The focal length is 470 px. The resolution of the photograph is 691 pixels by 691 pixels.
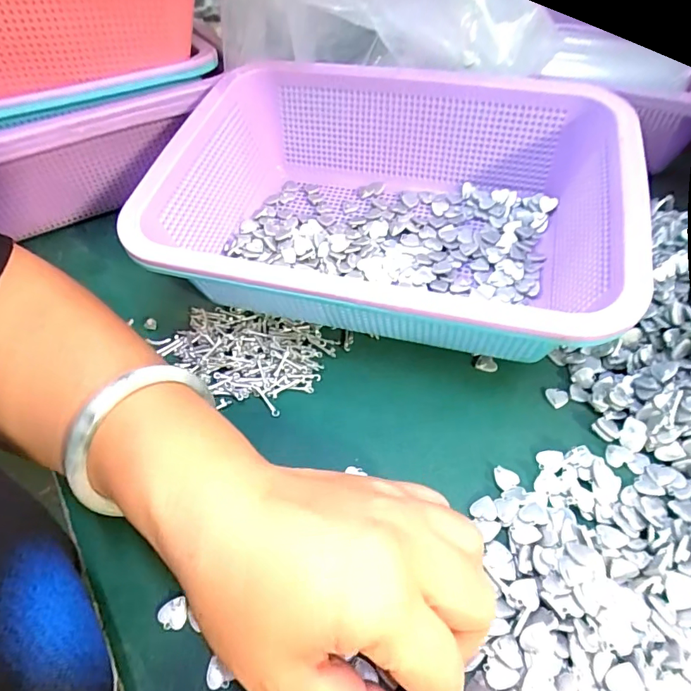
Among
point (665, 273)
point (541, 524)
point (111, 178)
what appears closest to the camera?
point (541, 524)

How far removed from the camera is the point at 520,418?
10.35 inches

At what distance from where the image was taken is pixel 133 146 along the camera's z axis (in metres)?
0.354

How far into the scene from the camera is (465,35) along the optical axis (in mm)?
322

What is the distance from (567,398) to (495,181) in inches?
6.77

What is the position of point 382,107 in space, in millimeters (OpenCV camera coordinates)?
(27, -172, 337)

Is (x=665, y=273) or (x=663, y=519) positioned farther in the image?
(x=665, y=273)

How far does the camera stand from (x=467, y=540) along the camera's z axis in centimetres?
17.5

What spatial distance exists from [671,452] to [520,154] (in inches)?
8.48

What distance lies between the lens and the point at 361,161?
367mm

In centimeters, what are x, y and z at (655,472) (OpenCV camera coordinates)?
(15.6, 6.4, 23.5)

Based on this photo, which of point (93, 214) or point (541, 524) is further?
point (93, 214)

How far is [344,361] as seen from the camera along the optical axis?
29.0 cm

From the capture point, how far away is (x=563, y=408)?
264mm

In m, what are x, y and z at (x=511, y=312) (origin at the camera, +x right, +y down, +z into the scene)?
(0.074, -0.014, 0.207)

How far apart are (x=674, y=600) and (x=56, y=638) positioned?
0.231 m

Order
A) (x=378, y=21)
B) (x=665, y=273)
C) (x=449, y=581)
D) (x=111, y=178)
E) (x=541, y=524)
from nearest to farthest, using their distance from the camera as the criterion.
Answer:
(x=449, y=581), (x=541, y=524), (x=665, y=273), (x=378, y=21), (x=111, y=178)

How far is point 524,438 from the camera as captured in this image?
9.96 inches

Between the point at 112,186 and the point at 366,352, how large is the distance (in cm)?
25.2

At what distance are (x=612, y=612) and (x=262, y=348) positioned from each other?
0.217 m

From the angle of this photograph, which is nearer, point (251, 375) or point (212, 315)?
point (251, 375)

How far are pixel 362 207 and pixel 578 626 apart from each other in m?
0.284

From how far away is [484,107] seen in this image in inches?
12.29
